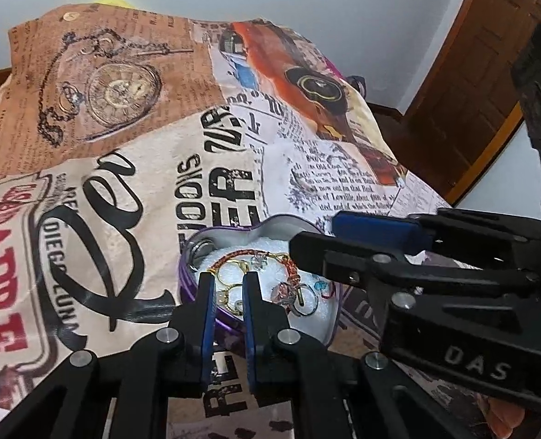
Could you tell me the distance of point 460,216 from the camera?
0.442 ft

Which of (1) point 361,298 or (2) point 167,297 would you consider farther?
(1) point 361,298

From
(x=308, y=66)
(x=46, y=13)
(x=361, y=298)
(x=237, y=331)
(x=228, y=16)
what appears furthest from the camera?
(x=228, y=16)

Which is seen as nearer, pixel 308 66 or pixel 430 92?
pixel 308 66

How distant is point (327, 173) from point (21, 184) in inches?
14.24

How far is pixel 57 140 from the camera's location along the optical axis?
0.31 metres

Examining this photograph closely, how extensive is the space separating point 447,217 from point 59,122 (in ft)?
1.54

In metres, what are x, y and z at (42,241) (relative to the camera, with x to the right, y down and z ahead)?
(-0.155, 0.017, 0.148)

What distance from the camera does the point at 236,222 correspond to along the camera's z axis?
0.23 m

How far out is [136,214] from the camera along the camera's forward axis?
0.21 meters

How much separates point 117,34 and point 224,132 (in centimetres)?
34.0

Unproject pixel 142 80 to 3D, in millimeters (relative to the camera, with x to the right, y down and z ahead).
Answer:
(-206, -233, 393)

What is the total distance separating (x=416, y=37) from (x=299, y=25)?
0.95m

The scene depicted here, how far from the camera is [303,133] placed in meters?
0.40

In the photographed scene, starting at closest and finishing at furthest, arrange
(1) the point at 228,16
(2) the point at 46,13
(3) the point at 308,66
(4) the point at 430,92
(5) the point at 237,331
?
1. (5) the point at 237,331
2. (2) the point at 46,13
3. (3) the point at 308,66
4. (1) the point at 228,16
5. (4) the point at 430,92

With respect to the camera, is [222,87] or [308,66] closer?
[222,87]

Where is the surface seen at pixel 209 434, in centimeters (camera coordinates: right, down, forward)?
(-2.7, 11.2, 11.4)

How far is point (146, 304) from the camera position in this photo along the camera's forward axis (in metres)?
0.16

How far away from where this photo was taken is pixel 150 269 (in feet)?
0.58

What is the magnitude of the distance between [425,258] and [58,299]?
1.024 feet

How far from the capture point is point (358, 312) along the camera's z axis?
0.20m

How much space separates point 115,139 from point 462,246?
407 millimetres

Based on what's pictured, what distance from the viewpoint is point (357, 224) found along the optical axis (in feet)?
0.49
